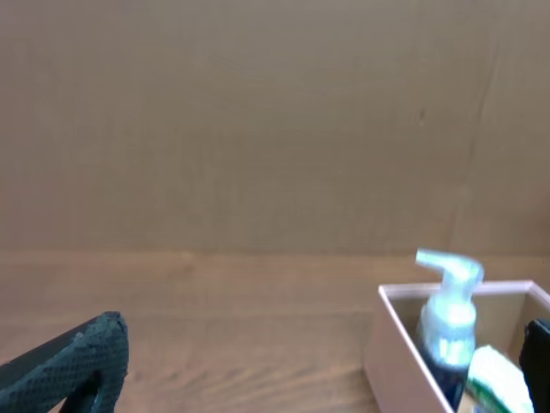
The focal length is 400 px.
Quick sanity check: is the box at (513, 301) closer than 960 millimetres to the end effector tips? Answer yes or no.

Yes.

Quick sanity check: is the bottle closer than 100 millimetres to the end effector tips? Answer yes or no.

No.

